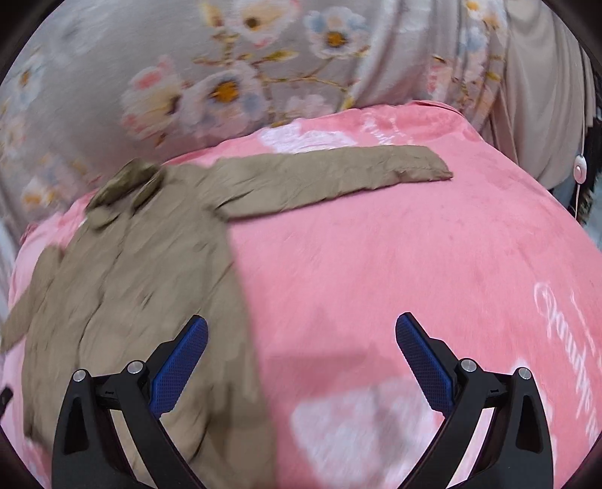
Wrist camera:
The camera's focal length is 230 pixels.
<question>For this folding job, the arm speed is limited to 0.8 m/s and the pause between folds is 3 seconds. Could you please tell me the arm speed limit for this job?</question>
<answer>The arm speed is limited to 0.8 m/s.</answer>
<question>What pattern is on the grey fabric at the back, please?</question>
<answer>Large flowers with stems</answer>
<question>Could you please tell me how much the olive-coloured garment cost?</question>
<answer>Sorry, the photo can't show that.</answer>
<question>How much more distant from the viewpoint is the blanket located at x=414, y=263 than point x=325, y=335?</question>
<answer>37mm</answer>
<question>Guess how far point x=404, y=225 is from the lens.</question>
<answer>272mm</answer>
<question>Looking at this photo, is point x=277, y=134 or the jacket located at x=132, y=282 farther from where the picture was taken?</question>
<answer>point x=277, y=134</answer>
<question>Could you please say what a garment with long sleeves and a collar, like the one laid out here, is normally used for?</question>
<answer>It is normally worn on the upper body for cover and warmth.</answer>
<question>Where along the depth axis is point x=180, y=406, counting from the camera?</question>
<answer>133mm</answer>
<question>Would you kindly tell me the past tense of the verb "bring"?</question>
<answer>It is "brought".</answer>
